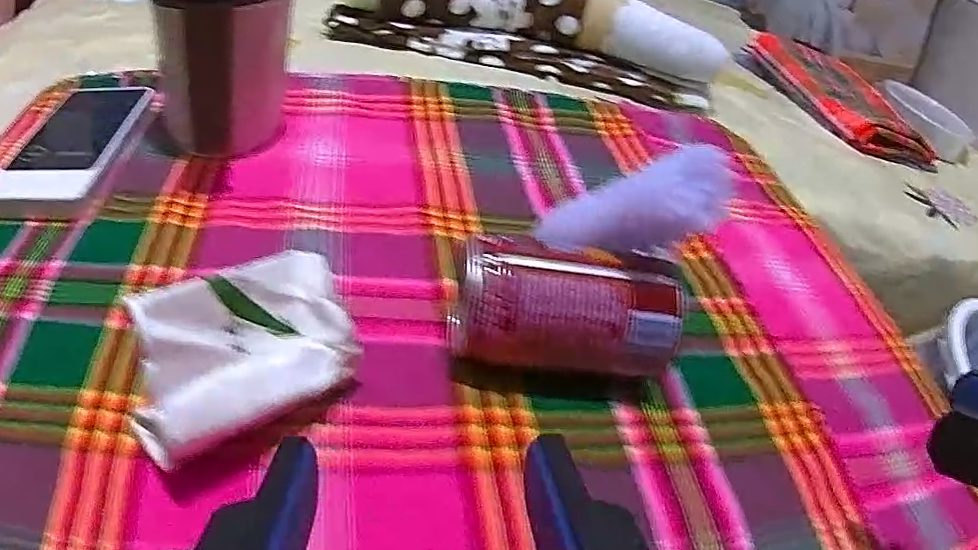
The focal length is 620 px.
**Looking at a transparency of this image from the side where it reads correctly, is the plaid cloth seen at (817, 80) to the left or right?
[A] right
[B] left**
[A] right

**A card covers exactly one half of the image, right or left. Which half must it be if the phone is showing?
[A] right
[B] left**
[A] right

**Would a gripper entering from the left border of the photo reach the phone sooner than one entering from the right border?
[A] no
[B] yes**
[B] yes

